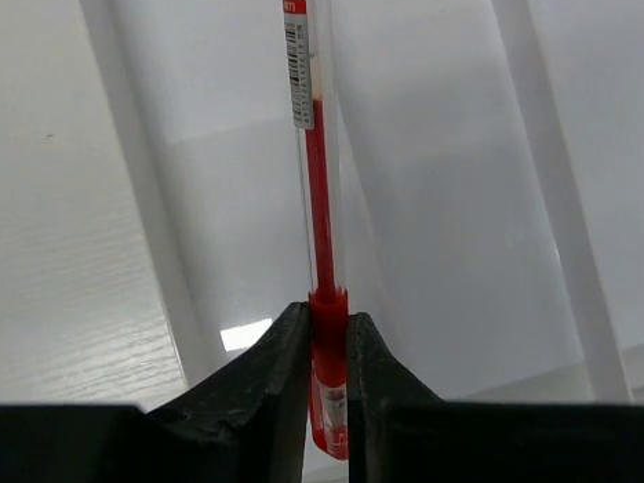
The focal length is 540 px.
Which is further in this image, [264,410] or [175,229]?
[175,229]

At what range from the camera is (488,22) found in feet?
0.752

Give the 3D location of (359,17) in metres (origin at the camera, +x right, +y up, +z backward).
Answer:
(0.016, 0.094, -0.229)

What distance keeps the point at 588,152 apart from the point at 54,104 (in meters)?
0.226

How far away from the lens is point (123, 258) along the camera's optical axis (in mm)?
231

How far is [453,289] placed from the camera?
9.01 inches

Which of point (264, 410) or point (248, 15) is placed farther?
point (248, 15)

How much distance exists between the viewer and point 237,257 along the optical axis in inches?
9.00

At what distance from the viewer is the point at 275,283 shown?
22.9cm

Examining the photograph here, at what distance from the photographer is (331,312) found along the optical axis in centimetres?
13.6

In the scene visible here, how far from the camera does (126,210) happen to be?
231mm

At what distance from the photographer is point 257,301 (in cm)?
22.9

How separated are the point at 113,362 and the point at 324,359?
128 millimetres

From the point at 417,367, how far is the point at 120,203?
143mm

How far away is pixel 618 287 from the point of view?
0.228 m

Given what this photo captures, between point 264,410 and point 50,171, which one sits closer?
point 264,410

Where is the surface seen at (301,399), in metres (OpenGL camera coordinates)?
(-0.005, -0.036, -0.123)

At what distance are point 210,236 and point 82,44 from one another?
0.095 meters

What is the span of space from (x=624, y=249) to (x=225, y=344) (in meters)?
0.176

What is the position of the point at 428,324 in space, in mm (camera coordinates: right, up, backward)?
(45, -36, -229)

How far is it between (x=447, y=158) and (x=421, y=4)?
6.5 centimetres
